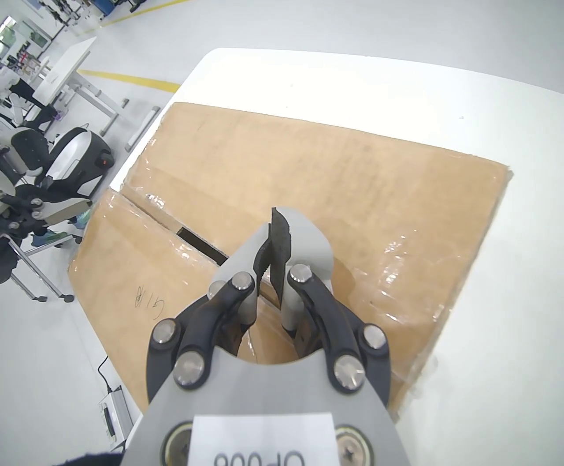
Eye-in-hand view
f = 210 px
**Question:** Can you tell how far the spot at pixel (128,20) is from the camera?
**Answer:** Roughly 335.6 centimeters from the viewpoint.

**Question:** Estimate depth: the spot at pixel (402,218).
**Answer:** Close to 11.8 centimeters.

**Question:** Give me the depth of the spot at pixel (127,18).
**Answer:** Roughly 339.7 centimeters.

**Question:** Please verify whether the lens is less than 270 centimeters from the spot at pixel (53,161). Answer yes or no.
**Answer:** Yes

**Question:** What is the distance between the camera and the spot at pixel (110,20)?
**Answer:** I'd estimate 383.0 centimeters.

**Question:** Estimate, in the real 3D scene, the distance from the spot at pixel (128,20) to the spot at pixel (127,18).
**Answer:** About 10.1 centimeters, straight-line.

